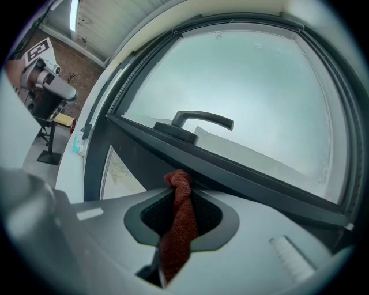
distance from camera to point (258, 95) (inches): 5.9
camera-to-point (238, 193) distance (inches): 2.8
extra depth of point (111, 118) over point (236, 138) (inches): 4.8
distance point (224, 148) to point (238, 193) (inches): 4.2
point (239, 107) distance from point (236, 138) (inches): 2.8
